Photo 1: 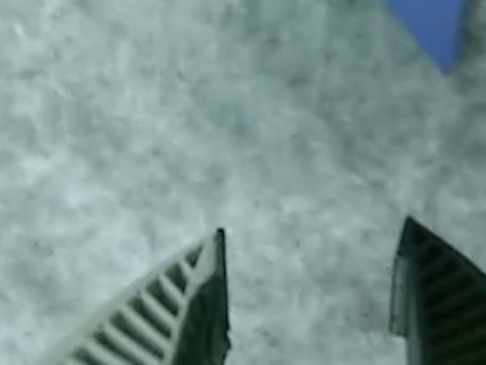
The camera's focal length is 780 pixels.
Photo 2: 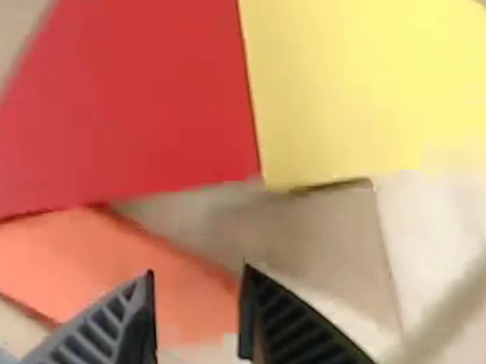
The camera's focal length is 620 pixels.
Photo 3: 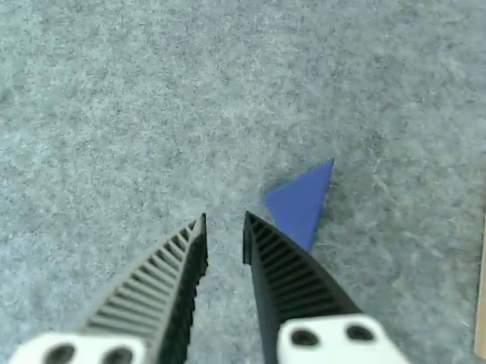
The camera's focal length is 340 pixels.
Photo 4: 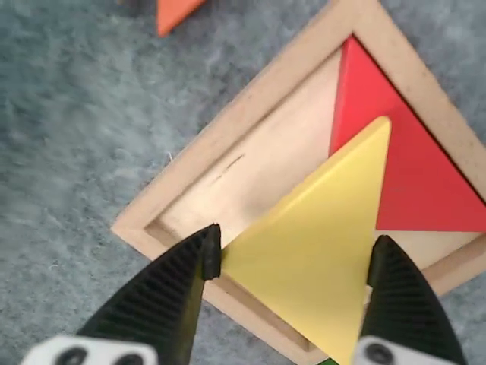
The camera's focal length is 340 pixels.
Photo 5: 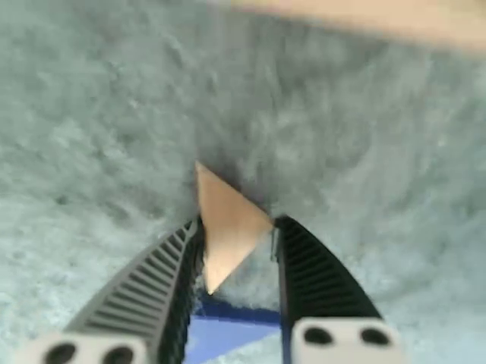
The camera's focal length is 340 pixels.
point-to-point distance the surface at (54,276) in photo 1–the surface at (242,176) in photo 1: 3.9cm
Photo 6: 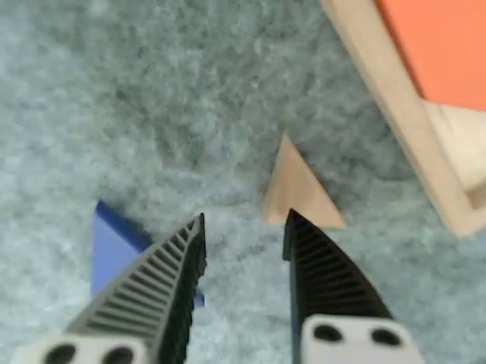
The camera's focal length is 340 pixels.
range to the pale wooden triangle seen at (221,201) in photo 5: 11.3cm
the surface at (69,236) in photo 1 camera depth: 14.2cm
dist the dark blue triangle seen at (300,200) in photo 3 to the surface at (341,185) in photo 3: 3.1cm
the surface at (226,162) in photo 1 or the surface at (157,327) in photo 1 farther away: the surface at (226,162) in photo 1
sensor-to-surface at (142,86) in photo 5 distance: 10.1cm
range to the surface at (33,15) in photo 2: 11.3cm
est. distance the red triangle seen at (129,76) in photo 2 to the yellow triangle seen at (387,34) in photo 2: 4.8cm
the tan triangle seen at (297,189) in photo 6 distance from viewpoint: 13.4cm
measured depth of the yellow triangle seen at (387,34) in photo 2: 11.4cm
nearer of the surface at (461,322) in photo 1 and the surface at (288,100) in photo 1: the surface at (461,322) in photo 1
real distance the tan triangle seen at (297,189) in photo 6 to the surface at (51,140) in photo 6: 9.1cm
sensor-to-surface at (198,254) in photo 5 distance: 11.2cm
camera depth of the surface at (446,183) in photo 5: 11.8cm
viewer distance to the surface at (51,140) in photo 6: 12.1cm
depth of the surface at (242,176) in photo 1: 13.6cm
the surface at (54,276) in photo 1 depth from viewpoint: 14.5cm
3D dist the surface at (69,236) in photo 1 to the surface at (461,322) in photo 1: 7.2cm
